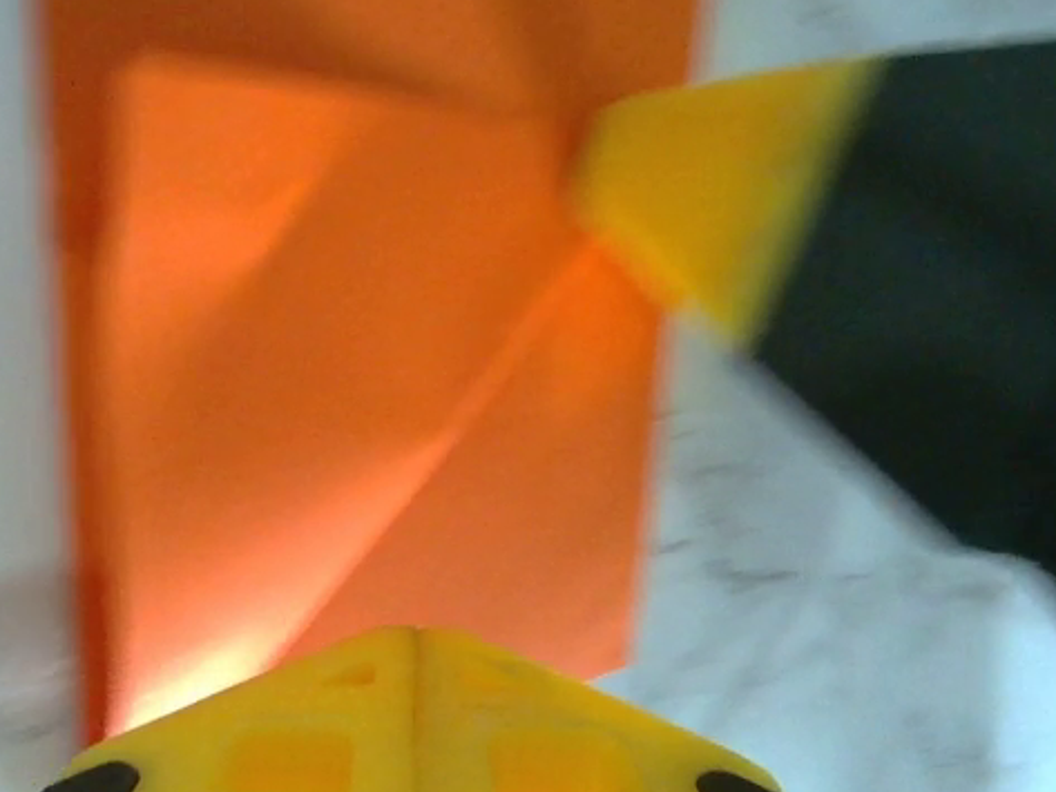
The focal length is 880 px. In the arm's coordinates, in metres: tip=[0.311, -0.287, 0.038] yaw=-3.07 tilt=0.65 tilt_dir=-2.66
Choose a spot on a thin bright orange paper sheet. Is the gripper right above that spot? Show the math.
Thin bright orange paper sheet: pixel (358, 411)
Going straight down, the gripper lands at: (300, 582)
Offset right in the image ≈ 0.009 m
Offset up in the image ≈ 0.022 m
Image right, in the arm's axes = (cos(yaw), sin(yaw)) = (cos(-3.07), sin(-3.07)) = (-0.997, -0.072)
Image up, in the arm's axes = (-sin(yaw), cos(yaw)) = (0.072, -0.997)
Move = offset right * image right + offset up * image up = 0.009 * (-0.997, -0.072) + 0.022 * (0.072, -0.997) = (-0.007, -0.023) m
Goal = tip + move = (0.311, -0.287) + (-0.007, -0.023) = (0.304, -0.310) m
Distance to move = sqrt((-0.007)^2 + (-0.023)^2) = 0.024 m
Lined up (within 0.02 m)? 0.024 >= 0.02, so no
